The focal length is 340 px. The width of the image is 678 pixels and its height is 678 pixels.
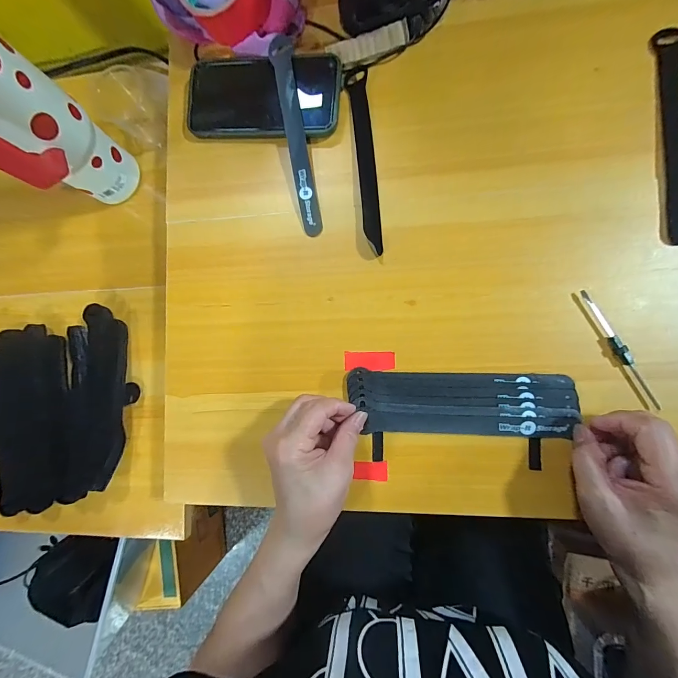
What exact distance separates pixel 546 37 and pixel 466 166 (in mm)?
154

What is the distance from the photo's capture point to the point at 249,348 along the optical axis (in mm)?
349

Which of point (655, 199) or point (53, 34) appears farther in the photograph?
point (53, 34)

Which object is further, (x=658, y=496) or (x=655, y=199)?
(x=655, y=199)

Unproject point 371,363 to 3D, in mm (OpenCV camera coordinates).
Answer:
(32, 24, 333)

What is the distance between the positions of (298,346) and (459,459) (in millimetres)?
188

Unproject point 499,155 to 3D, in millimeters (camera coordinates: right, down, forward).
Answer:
(154, -176, 331)

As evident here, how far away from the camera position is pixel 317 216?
1.143 ft

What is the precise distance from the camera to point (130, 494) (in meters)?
0.41

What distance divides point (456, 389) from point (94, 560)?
2.242 feet

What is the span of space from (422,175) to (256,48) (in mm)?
218

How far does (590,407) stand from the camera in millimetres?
310

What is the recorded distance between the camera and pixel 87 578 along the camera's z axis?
1.931 feet

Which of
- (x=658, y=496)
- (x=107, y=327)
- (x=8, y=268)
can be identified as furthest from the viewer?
(x=8, y=268)

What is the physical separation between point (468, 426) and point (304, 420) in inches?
5.97

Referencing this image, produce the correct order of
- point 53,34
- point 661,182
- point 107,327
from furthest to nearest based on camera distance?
point 53,34
point 107,327
point 661,182

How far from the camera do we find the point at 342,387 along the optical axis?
0.33 metres

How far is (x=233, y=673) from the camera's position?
285 millimetres

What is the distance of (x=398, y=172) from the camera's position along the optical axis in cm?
34.2

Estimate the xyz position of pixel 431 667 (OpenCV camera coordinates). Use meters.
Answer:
(0.064, 0.228, 0.238)

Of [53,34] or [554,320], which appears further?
[53,34]

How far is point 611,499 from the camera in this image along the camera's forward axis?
24.6 centimetres

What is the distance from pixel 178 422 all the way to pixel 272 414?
0.325 feet
